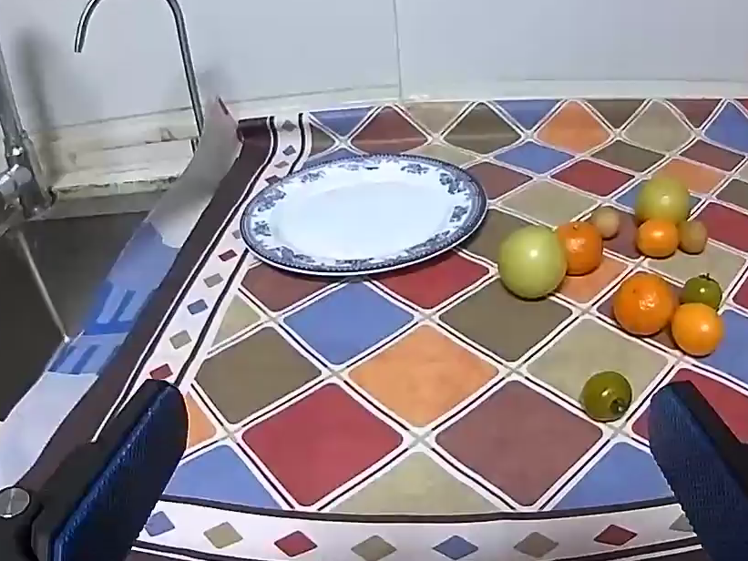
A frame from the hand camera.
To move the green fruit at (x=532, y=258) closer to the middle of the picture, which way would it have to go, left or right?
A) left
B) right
A
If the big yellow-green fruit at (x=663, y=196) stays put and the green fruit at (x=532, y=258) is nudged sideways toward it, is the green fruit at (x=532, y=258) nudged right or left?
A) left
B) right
B
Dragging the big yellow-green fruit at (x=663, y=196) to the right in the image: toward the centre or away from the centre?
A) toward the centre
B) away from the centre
B
